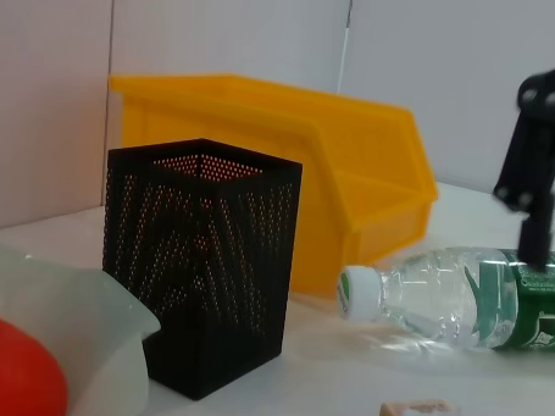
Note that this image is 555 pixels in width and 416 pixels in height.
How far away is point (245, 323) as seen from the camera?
383 mm

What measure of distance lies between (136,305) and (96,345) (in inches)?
0.97

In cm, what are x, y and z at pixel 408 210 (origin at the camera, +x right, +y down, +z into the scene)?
(9.4, 0.2, 53.1)

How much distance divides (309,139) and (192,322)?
0.516 feet

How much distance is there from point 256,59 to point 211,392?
1.613 ft

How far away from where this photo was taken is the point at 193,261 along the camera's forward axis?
350 mm

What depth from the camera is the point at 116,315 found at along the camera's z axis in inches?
13.44

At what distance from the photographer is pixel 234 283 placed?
36.6 centimetres

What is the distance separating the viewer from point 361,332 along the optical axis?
463 millimetres

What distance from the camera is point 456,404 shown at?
39.1 centimetres

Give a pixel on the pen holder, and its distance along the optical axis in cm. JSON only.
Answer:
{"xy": [198, 262], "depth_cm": 34.9}

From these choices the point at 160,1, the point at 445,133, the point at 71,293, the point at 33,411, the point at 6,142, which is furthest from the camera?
the point at 445,133

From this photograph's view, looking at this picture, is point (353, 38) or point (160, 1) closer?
point (160, 1)

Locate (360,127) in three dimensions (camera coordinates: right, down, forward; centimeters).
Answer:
(6.6, -6.4, 59.0)

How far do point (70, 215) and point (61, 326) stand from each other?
0.281m

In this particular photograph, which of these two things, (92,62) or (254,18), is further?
(254,18)

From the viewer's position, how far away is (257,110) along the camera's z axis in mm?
485

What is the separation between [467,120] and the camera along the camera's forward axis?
2.911 ft
